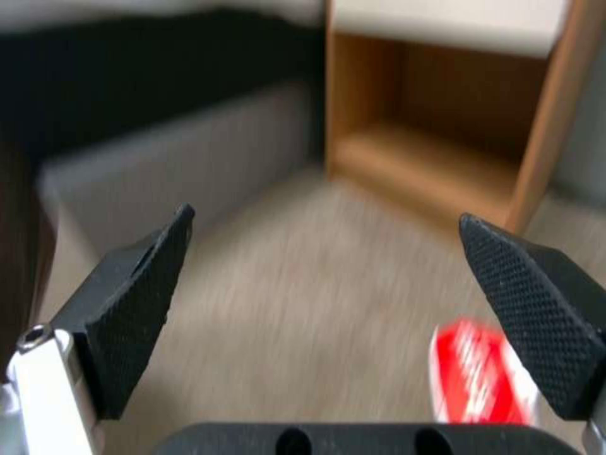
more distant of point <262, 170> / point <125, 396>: point <262, 170>
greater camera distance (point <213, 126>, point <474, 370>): point <213, 126>
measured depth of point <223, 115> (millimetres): 560
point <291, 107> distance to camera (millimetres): 672
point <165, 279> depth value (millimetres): 104
